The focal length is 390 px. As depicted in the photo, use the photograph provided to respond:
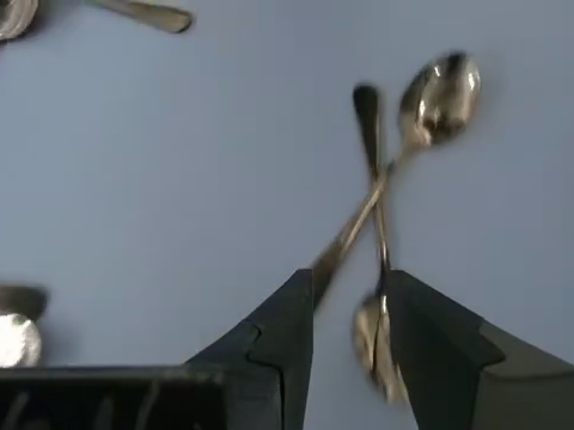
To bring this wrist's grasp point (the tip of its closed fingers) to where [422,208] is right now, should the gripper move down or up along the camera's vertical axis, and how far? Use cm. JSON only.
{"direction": "up", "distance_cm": 2.4}

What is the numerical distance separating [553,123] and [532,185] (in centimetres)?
4.0

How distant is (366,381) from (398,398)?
17 mm

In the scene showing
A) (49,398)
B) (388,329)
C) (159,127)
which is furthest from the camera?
(159,127)

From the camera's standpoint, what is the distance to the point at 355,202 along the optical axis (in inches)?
8.10

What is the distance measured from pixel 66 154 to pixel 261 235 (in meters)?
0.126

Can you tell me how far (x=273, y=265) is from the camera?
0.663 ft

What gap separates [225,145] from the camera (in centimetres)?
22.4

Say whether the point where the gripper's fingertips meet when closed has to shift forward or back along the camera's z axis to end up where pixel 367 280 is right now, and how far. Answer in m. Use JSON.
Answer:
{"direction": "forward", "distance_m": 0.086}

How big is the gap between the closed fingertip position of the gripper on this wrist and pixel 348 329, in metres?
0.089

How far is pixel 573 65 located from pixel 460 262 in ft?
0.453

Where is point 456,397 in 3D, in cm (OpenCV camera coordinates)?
(2.9, 3.1, 6.3)

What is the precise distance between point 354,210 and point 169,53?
0.152 meters

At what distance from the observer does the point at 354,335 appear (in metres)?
0.187

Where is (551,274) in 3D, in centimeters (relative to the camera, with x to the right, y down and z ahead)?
(13.3, 3.0, 18.3)

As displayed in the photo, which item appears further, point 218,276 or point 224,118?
point 224,118

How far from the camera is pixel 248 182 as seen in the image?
0.710 feet

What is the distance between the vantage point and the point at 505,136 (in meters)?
0.205

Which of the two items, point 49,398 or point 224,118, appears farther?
point 224,118

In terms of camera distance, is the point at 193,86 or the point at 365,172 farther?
the point at 193,86

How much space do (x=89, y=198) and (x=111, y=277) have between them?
0.048 m

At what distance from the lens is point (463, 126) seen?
204mm

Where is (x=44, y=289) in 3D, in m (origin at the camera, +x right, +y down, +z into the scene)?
(-0.127, 0.040, 0.213)

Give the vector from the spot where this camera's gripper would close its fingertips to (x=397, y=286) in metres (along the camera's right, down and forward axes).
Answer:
(0.008, -0.003, -0.016)

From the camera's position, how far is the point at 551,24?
221 millimetres

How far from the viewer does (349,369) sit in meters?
0.184

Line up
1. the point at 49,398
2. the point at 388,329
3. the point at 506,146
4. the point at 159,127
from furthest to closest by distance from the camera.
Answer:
the point at 159,127 → the point at 506,146 → the point at 388,329 → the point at 49,398
